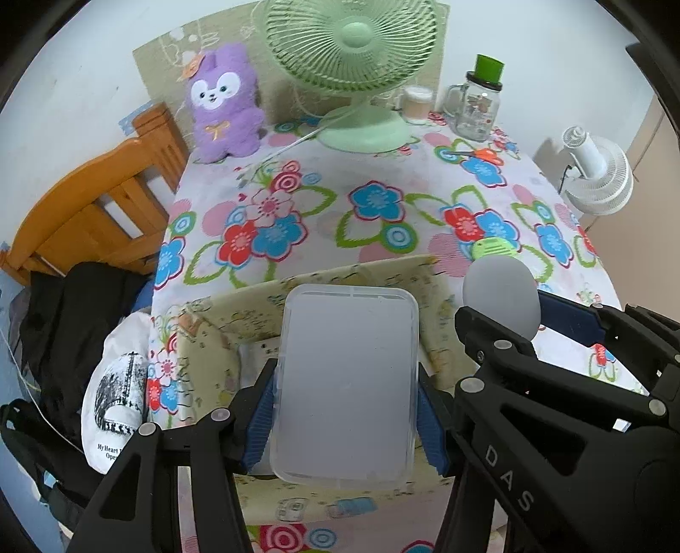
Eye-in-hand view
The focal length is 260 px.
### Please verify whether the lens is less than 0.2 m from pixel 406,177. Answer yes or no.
No.

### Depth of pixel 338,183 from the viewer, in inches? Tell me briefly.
The range from the camera to pixel 338,183 is 13.9 in.

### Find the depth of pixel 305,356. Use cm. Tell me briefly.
Pixel 305,356 has a depth from the camera of 10.1 cm.

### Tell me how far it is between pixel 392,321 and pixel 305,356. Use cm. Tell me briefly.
The direct distance between pixel 392,321 and pixel 305,356 works out to 3.8 cm.

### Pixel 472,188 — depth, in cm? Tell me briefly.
Pixel 472,188 lies at roughly 34.9 cm from the camera.

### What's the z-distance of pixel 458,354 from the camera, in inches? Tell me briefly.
In this image, the depth of pixel 458,354 is roughly 6.1 in.

